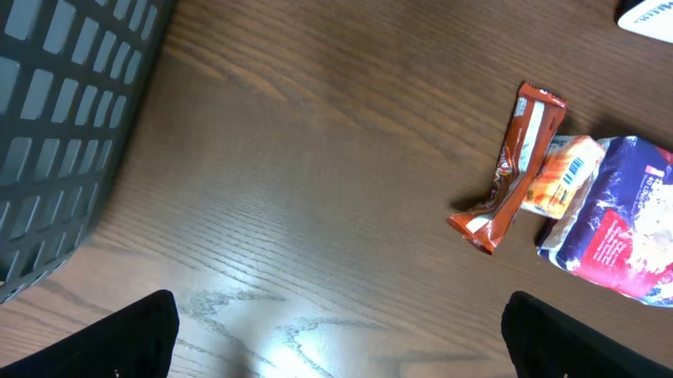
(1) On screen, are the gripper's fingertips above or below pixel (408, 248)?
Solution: Below.
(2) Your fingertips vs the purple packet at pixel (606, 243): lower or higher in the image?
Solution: Lower.
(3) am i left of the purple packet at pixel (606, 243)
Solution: Yes.
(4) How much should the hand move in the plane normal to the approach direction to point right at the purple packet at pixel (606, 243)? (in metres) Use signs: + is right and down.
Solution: (0.235, 0.101)
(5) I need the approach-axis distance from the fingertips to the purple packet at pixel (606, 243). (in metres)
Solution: 0.176
